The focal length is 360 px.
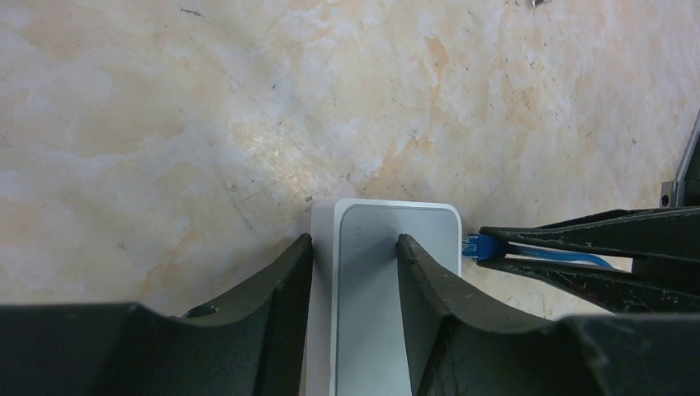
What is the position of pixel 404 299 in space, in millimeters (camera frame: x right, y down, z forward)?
(17, 35, 122)

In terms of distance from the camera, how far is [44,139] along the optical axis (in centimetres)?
11.0

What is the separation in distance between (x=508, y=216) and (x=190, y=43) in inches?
7.69

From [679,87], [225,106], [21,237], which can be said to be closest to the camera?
[21,237]

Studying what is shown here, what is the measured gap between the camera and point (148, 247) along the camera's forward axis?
0.406 feet

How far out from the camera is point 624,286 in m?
0.142

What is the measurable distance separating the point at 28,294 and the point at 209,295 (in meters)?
0.052

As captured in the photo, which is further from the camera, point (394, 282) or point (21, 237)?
point (394, 282)

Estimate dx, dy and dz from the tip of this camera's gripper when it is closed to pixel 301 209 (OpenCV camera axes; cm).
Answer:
(-2.3, -1.4, 0.4)

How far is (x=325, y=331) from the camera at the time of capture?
138 mm

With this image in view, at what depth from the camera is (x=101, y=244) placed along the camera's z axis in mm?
117

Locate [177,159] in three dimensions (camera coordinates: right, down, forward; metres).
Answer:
(-0.065, -0.014, 0.129)

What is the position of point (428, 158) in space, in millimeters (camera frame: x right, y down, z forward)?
(39, -21, 191)

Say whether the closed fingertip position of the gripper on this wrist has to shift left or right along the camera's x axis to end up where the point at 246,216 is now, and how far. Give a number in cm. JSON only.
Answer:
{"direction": "left", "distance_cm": 4.3}

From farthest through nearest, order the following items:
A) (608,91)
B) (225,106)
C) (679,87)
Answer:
(679,87) > (608,91) > (225,106)

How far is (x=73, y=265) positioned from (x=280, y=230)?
6.9 centimetres

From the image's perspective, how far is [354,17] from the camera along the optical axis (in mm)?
170

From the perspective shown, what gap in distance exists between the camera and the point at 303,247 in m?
0.126

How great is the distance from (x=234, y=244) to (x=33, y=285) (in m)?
0.061

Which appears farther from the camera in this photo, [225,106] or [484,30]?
[484,30]

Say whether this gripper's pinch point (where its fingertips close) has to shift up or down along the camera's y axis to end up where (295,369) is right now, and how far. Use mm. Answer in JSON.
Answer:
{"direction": "down", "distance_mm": 29}

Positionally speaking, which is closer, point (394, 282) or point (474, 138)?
point (394, 282)

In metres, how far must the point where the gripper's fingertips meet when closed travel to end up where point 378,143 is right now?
0.054

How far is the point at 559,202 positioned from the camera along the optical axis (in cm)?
25.4

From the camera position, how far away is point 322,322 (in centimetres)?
14.2

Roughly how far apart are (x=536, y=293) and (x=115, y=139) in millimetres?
249

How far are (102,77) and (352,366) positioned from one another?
13.8cm
